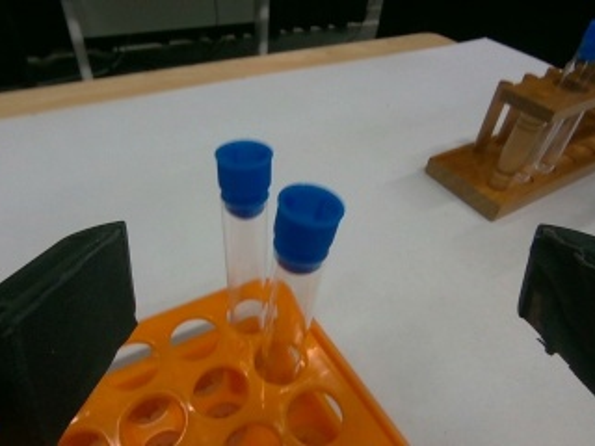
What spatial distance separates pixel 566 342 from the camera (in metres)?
0.07

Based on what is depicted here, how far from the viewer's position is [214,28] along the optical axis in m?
2.13

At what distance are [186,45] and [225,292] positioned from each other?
2233 millimetres

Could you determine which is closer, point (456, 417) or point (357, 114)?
point (456, 417)

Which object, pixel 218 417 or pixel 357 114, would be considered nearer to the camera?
pixel 218 417

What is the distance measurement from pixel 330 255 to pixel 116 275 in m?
0.18

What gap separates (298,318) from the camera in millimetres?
121

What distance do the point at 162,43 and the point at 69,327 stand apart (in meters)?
2.31

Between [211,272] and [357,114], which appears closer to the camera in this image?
[211,272]

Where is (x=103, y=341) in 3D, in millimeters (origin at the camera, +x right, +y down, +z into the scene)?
(-36, 22, 74)

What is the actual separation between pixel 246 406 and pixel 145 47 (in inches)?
88.91

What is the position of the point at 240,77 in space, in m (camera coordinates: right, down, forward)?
(-0.068, -0.174, 0.480)

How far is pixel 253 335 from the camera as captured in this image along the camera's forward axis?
15.1 centimetres

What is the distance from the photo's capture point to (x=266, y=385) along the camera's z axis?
13.5 cm

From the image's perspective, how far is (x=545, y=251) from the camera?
78 millimetres

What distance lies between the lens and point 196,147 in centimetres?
32.4

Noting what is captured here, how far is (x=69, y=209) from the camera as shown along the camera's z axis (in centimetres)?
25.9
